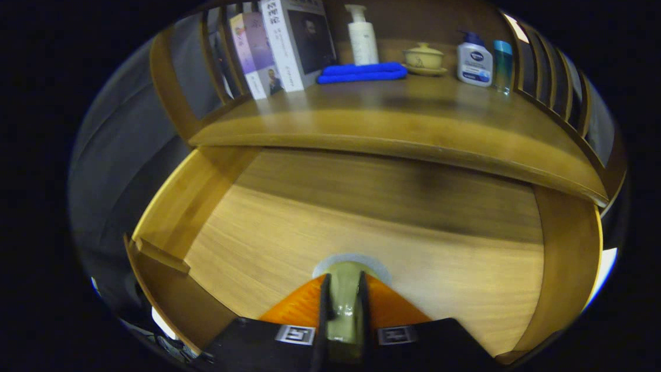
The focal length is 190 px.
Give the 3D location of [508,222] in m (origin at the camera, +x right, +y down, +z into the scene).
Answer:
(0.200, 0.042, 0.145)

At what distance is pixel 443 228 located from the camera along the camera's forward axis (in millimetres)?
168

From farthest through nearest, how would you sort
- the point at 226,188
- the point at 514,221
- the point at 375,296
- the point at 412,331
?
1. the point at 226,188
2. the point at 514,221
3. the point at 375,296
4. the point at 412,331

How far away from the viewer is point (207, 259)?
0.214 metres

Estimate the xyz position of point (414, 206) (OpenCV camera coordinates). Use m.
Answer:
(0.093, 0.025, 0.197)

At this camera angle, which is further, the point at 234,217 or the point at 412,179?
the point at 234,217

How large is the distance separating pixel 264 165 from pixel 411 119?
0.266 m

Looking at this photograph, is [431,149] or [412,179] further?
[412,179]

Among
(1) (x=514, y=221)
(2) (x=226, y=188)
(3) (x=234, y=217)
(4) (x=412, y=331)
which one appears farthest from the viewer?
(2) (x=226, y=188)

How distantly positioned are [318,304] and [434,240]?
133mm

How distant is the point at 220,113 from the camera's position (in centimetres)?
28.0

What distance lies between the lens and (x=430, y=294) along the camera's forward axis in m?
0.125

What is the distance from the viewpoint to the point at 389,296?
0.304 ft

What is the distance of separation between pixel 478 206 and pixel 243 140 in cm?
26.8

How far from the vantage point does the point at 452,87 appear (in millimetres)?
194

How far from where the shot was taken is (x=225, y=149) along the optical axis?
0.937ft

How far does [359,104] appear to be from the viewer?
17.1cm

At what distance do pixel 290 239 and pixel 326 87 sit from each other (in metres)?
0.240

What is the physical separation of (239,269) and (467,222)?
0.881ft

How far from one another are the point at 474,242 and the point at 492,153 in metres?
0.115

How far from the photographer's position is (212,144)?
0.681 ft

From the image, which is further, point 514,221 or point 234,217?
point 234,217

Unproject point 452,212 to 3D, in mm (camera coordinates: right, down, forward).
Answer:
(133, 30, 178)
